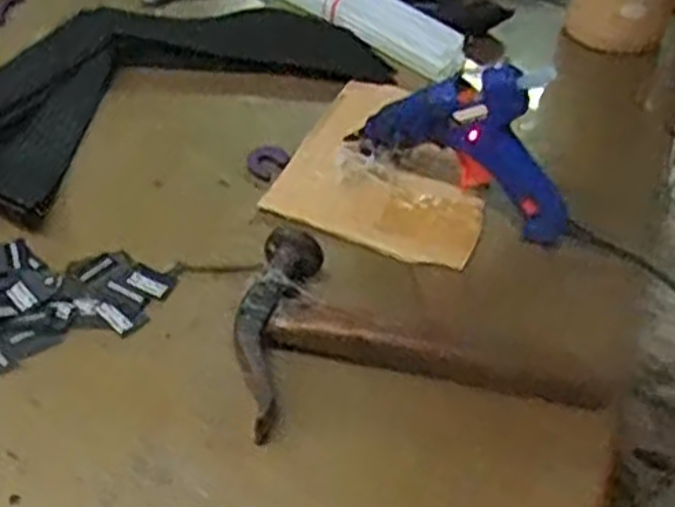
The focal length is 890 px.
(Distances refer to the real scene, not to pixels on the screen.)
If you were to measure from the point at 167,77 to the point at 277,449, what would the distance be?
0.323m

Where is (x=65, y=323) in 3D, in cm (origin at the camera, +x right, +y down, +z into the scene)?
(-14.2, 3.6, 45.4)

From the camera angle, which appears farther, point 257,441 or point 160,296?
point 160,296

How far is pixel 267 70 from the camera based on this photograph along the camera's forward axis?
65.7cm

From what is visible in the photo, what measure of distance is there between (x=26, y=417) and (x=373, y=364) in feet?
0.562

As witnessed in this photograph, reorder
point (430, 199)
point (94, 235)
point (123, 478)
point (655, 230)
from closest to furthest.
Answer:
point (123, 478)
point (94, 235)
point (430, 199)
point (655, 230)

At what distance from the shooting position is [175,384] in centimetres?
43.9

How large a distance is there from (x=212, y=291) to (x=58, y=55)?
0.792 feet

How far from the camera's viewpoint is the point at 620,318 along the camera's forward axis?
0.505m

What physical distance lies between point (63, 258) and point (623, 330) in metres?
0.313

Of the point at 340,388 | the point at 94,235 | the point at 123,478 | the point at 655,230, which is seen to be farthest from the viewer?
the point at 655,230

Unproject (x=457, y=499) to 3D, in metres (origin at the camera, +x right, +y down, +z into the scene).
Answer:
(0.054, 0.111, 0.402)

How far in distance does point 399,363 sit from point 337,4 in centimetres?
36.1

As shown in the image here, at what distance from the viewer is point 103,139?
22.56 inches

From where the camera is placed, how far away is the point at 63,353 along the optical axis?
1.448ft

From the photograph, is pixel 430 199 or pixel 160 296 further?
pixel 430 199

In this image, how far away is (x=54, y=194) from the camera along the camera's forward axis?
0.531 metres

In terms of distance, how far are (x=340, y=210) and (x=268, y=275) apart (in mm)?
96

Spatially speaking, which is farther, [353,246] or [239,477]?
[353,246]

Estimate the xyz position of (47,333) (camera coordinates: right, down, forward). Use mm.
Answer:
(-149, 41, 448)

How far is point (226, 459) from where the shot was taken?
0.407 meters

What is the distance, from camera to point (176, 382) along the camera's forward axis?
0.439 m

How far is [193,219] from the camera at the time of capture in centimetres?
53.1
